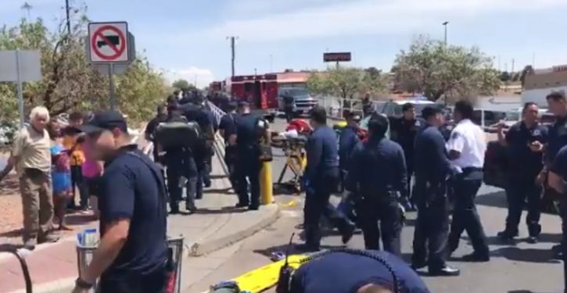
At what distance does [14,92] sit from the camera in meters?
15.4

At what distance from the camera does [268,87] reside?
49.1 m

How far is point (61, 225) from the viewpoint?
33.0 ft

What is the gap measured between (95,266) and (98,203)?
0.32m

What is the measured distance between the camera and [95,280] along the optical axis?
13.1 feet

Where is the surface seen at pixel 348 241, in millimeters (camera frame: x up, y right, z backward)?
(-1181, 803, -9797)

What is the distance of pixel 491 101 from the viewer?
129 feet

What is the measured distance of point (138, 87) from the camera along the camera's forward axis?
2209 centimetres

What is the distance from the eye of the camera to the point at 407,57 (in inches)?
2069

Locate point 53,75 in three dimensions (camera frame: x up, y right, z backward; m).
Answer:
(1.44, -4.64, -15.98)

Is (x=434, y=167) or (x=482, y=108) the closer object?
(x=434, y=167)

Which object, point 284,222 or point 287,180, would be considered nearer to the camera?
point 284,222

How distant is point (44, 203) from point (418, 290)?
7671 mm

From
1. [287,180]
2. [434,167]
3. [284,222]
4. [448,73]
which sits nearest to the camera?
[434,167]

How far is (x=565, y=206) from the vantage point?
22.0 ft

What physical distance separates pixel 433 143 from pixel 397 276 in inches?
233

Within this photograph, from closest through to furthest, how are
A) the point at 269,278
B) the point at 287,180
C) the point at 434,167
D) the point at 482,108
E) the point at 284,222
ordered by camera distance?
the point at 269,278, the point at 434,167, the point at 284,222, the point at 287,180, the point at 482,108

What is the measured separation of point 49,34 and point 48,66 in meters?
0.74

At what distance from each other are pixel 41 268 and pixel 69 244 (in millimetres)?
1048

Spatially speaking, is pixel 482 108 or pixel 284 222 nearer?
pixel 284 222

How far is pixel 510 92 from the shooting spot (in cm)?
6800

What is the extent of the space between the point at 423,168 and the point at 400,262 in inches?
233

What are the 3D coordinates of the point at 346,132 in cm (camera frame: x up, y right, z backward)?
(20, 89, -1130)
